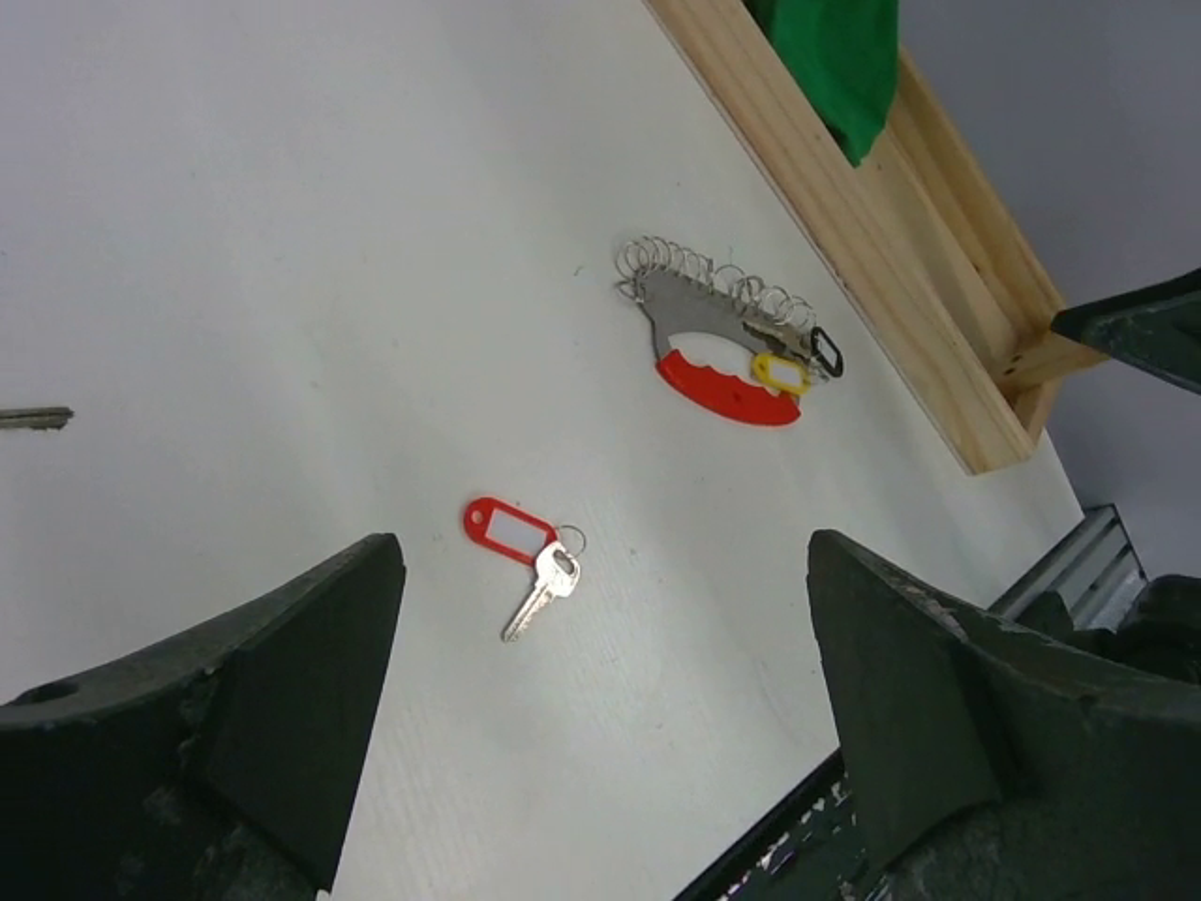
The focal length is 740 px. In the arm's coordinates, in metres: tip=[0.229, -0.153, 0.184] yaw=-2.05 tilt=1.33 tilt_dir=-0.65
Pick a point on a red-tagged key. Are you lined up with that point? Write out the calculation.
Red-tagged key: at (498, 526)
Going straight down, the gripper lands at: (353, 644)
Gap right in the picture ≈ 0.057 m
Gap up in the picture ≈ 0.055 m
Picture right, in the arm's axes = (cos(yaw), sin(yaw)) = (cos(-2.05), sin(-2.05)) = (-0.461, -0.887)
Picture up, in the arm's axes = (-sin(yaw), cos(yaw)) = (0.887, -0.461)
Move = gap right × picture right + gap up × picture up = 0.057 × (-0.461, -0.887) + 0.055 × (0.887, -0.461) = (0.023, -0.076) m
Target = tip + move = (0.229, -0.153) + (0.023, -0.076) = (0.252, -0.229) m
Distance to move = √(0.023² + (-0.076)²) = 0.079 m
Lined up (within 0.02 m)? 0.079 ≥ 0.02, so no
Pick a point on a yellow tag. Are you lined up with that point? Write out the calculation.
Yellow tag: at (777, 374)
Going straight down, the gripper lands at: (353, 644)
Gap right in the picture ≈ 0.249 m
Gap up in the picture ≈ 0.189 m
Picture right, in the arm's axes = (cos(yaw), sin(yaw)) = (cos(-2.05), sin(-2.05)) = (-0.461, -0.887)
Picture up, in the arm's axes = (-sin(yaw), cos(yaw)) = (0.887, -0.461)
Move = gap right × picture right + gap up × picture up = 0.249 × (-0.461, -0.887) + 0.189 × (0.887, -0.461) = (0.053, -0.308) m
Target = tip + move = (0.229, -0.153) + (0.053, -0.308) = (0.282, -0.461) m
Distance to move = √(0.053² + (-0.308)²) = 0.313 m
Lined up (within 0.02 m)? 0.313 ≥ 0.02, so no
